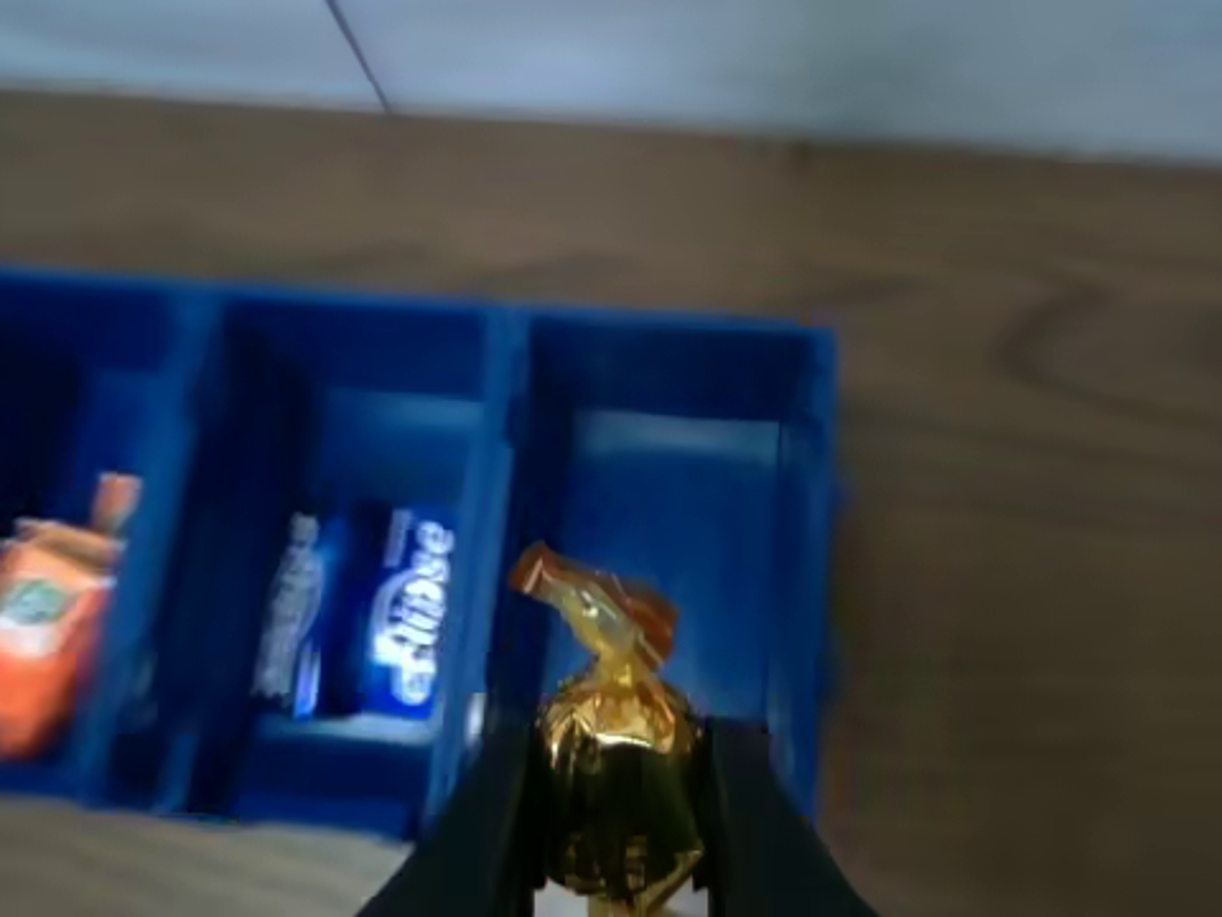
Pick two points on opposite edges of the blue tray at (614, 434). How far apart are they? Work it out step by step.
Actual span ≈ 17.0 cm
Edge pixels: (313, 820), (350, 294)
Span in pixels = √((350 - 313)² + (820 - 294)²) = 527 px
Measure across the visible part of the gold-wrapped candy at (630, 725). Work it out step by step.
Actual span ≈ 1.6 cm
Edge pixels: (540, 736), (694, 718)
Span in pixels = √((694 - 540)² + (736 - 718)²) = 155 px
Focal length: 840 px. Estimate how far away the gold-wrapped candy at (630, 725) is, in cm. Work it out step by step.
Distance from the camera = focal length · actual span / span in pixels = 840 · 1.6 / 155 = 8.7 cm
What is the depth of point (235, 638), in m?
0.280
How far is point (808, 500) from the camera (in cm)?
23.5
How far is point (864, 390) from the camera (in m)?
0.331
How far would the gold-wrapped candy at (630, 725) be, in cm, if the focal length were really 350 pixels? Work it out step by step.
Distance from the camera = focal length · actual span / span in pixels = 350 · 1.6 / 155 = 3.6 cm
